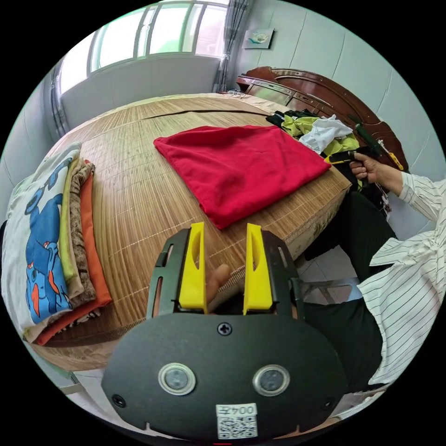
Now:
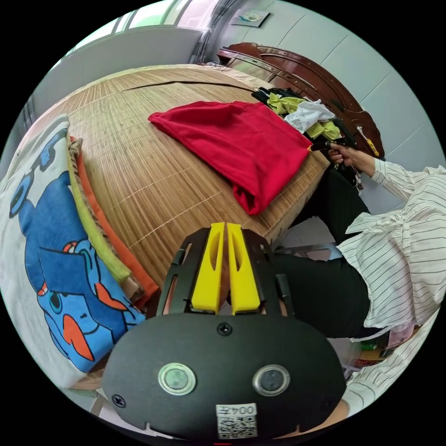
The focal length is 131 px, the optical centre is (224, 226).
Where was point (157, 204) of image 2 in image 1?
[131, 226]
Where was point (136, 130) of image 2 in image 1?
[137, 159]
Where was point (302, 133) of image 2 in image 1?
[318, 153]
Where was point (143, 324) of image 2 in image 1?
on the gripper
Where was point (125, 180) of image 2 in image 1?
[114, 202]
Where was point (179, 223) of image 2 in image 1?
[142, 247]
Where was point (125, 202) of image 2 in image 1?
[109, 222]
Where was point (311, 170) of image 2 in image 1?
[325, 192]
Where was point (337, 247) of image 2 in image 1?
[359, 285]
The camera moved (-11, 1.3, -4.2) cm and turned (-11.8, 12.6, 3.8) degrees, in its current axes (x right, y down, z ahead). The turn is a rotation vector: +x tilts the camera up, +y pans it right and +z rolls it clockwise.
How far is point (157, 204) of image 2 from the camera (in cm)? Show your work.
Match in image 1: (131, 226)
Lens distortion: too large to triangulate
Estimated depth ≈ 21.4 cm
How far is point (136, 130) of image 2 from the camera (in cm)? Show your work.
Match in image 1: (137, 159)
Lens distortion: too large to triangulate
Estimated depth ≈ 25.5 cm
